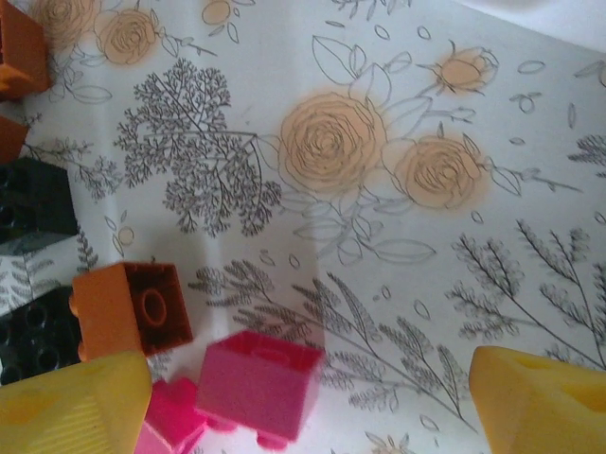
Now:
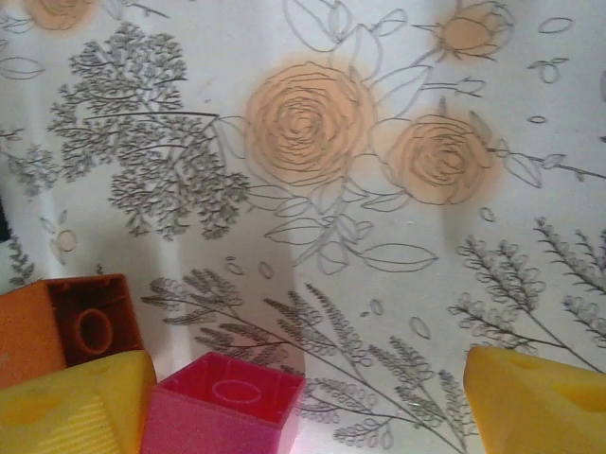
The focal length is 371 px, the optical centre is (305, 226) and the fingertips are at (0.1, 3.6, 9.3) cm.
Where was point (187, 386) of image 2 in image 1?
[231, 348]
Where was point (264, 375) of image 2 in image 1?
[291, 348]
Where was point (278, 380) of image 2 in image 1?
[303, 352]
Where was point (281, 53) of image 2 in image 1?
[309, 85]
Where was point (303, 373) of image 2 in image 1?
[323, 346]
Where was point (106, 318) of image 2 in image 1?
[162, 298]
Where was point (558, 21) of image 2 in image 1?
[533, 63]
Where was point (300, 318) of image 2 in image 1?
[322, 301]
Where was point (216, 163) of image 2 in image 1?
[253, 173]
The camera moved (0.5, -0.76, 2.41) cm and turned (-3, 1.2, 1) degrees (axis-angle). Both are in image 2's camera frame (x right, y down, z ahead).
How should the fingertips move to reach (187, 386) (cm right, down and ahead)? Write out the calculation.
Match in image 1: (231, 348)
Lens distortion: small
Corrected for the turn = (231, 348) rotated by (3, -1.2, -1) degrees = (226, 329)
Shift in y = 329 - 386 = -57 px
Pixels from centre = 329 - 226 = 103 px
Depth = (focal length · move down - pixels from centre · move ahead) / shift = (371 · (-0.76) - 103 · 2.41) / (-57) = (-281.96 - 248.23) / (-57) = -530.19 / (-57) = 9.3 cm
Right of the camera = (x - centre x) · depth / focal length = (187 - 305) · 9.3 / 371 = -3.0 cm
Down from the camera = (y - centre y) · depth / focal length = (386 - 226) · 9.3 / 371 = 4.0 cm
Offset = (right, down, depth) - fingertips = (-3.0, 4.0, 9.3) - (0.1, 3.6, 9.3) = (-3.1, 0.4, 0.0) cm
If I closed now, would that point be between the fingertips? maybe
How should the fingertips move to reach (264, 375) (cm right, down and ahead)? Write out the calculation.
Match in image 1: (291, 348)
Lens distortion: small
Corrected for the turn = (291, 348) rotated by (3, -1.2, -1) degrees = (285, 327)
Shift in y = 327 - 375 = -48 px
Pixels from centre = 327 - 226 = 101 px
Depth = (focal length · move down - pixels from centre · move ahead) / shift = (371 · (-0.76) - 101 · 2.41) / (-48) = (-281.96 - 243.41) / (-48) = -525.37 / (-48) = 10.9 cm
Right of the camera = (x - centre x) · depth / focal length = (264 - 305) · 10.9 / 371 = -1.2 cm
Down from the camera = (y - centre y) · depth / focal length = (375 - 226) · 10.9 / 371 = 4.4 cm
Offset = (right, down, depth) - fingertips = (-1.2, 4.4, 10.9) - (0.1, 3.6, 9.3) = (-1.3, 0.8, 1.6) cm
If I closed now, would that point be between the fingertips? maybe
